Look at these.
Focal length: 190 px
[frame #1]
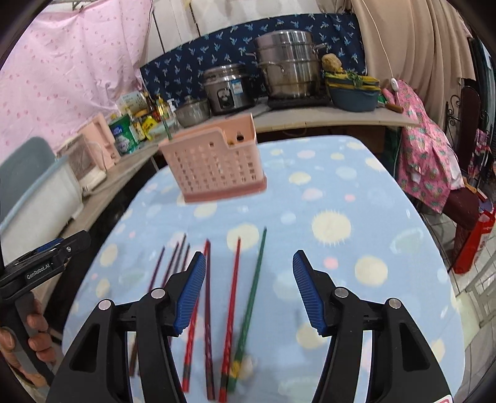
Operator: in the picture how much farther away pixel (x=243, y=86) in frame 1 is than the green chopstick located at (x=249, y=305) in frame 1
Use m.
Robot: 0.589 metres
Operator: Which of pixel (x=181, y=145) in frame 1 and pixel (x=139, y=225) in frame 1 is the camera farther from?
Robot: Pixel (x=139, y=225) in frame 1
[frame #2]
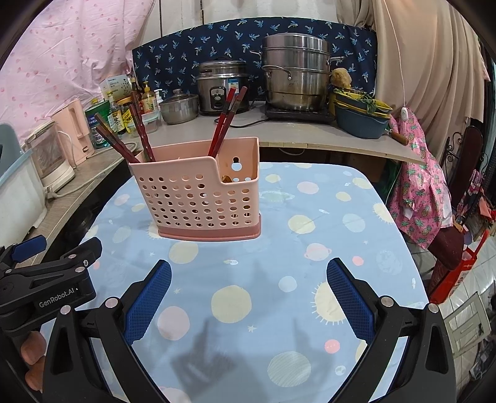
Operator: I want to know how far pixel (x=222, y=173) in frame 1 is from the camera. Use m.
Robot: 0.355 metres
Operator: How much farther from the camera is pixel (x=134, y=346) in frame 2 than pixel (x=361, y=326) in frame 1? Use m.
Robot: 0.116 metres
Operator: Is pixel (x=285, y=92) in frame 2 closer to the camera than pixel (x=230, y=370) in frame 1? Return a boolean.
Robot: False
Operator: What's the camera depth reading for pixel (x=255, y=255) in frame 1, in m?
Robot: 0.267 metres
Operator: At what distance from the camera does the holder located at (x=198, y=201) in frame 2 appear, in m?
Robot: 0.260 metres
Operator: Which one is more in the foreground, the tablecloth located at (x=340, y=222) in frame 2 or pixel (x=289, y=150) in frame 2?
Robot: The tablecloth located at (x=340, y=222) in frame 2
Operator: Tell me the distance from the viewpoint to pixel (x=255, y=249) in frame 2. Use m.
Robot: 0.287 metres
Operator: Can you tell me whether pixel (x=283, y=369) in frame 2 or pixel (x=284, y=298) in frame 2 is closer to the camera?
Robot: Pixel (x=283, y=369) in frame 2
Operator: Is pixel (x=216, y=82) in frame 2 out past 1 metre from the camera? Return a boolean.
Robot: False
